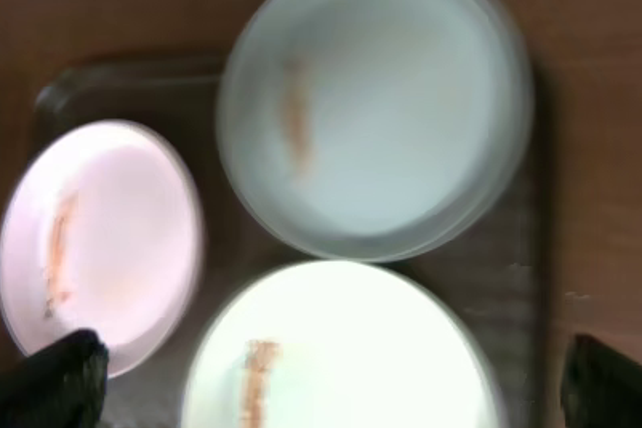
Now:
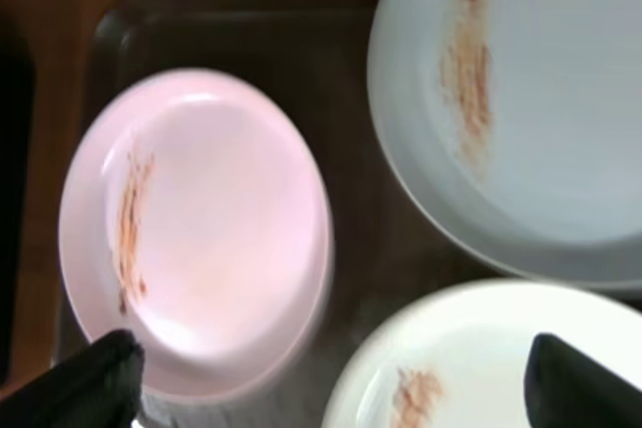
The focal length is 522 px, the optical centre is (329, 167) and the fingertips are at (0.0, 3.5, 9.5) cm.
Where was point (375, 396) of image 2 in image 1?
[228, 361]
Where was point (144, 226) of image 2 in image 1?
[70, 247]
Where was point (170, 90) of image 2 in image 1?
[93, 138]
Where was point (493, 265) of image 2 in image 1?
[309, 252]
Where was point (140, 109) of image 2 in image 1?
[69, 153]
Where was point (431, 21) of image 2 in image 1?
[267, 83]
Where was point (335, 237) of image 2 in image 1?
[207, 242]
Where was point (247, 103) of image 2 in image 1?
[149, 146]
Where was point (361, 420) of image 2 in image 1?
[216, 381]
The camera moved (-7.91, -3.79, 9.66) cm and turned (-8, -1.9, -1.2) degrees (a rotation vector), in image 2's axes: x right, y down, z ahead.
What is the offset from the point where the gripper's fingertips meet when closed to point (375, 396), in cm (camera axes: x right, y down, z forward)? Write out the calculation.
In image 1: (228, 361)
Lens distortion: small
With the camera's turn undone = (228, 361) rotated by (8, 1.9, 1.2) degrees = (246, 279)
Parallax in x = 246 - 375 = -129 px
Pixels from centre = 246 - 329 = -83 px
Depth = (focal length * move right - pixels from centre * move ahead) / parallax = (522 * (-7.91) - (-83) * 9.66) / (-129) = (-4129.02 - (-801.78)) / (-129) = -3327.24 / (-129) = 25.8 cm
Right of the camera = (x - centre x) * depth / focal length = (375 - 329) * 25.8 / 522 = 2.3 cm
Down from the camera = (y - centre y) * depth / focal length = (396 - 167) * 25.8 / 522 = 11.3 cm
Offset = (right, down, depth) - fingertips = (2.3, 11.3, 25.8) - (0.0, 3.5, 9.5) = (2.3, 7.8, 16.3) cm
Between the fingers? no
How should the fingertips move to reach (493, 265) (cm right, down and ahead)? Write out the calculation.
In image 1: (309, 252)
Lens distortion: small
With the camera's turn undone = (309, 252) rotated by (8, 1.9, 1.2) degrees = (325, 178)
Parallax in x = 325 - 493 = -168 px
Pixels from centre = 325 - 329 = -4 px
Depth = (focal length * move right - pixels from centre * move ahead) / parallax = (522 * (-7.91) - (-4) * 9.66) / (-168) = (-4129.02 - (-38.64)) / (-168) = -4090.38 / (-168) = 24.3 cm
Right of the camera = (x - centre x) * depth / focal length = (493 - 329) * 24.3 / 522 = 7.6 cm
Down from the camera = (y - centre y) * depth / focal length = (265 - 167) * 24.3 / 522 = 4.6 cm
Offset = (right, down, depth) - fingertips = (7.6, 4.6, 24.3) - (0.0, 3.5, 9.5) = (7.6, 1.1, 14.8) cm
Between the fingers? no
